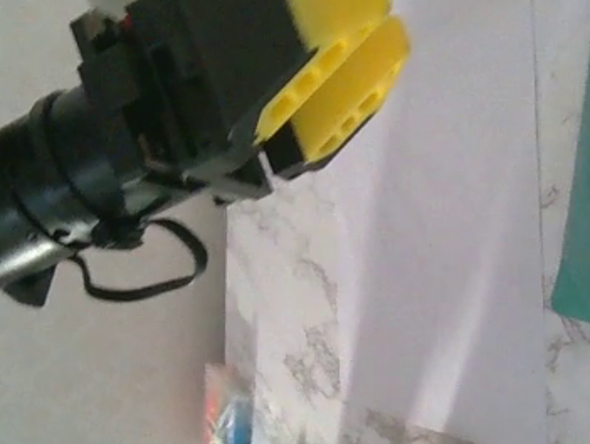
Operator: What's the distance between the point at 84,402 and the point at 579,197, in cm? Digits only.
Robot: 59.5
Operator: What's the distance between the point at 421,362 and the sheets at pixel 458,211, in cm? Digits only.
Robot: 9.9
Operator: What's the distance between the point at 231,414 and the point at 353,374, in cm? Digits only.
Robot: 23.7
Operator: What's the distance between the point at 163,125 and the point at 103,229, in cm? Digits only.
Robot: 5.5
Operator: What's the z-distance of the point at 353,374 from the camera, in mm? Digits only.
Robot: 473
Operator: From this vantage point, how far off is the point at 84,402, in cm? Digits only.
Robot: 72.1
